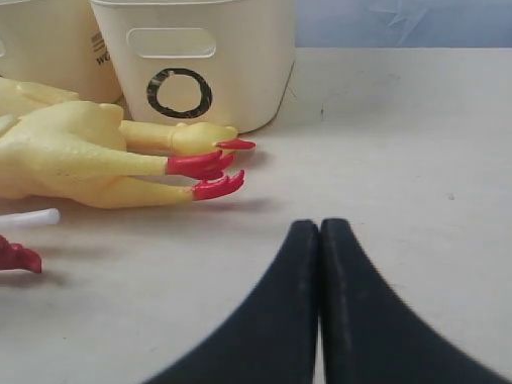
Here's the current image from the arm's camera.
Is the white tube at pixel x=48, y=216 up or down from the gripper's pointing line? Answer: To aim directly at the white tube at pixel x=48, y=216, the end effector must shift, in its own frame, down.
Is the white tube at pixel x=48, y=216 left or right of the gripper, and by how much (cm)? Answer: Close to 20.4 cm left.
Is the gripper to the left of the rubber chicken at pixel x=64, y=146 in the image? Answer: No
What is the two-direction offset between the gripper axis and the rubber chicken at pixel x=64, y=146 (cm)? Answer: Move the gripper 18.8 cm left and 7.7 cm down.
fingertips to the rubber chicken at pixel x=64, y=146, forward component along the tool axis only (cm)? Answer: That'd be 24.8 cm.
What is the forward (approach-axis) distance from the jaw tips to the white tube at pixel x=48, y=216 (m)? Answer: 0.236 m more.
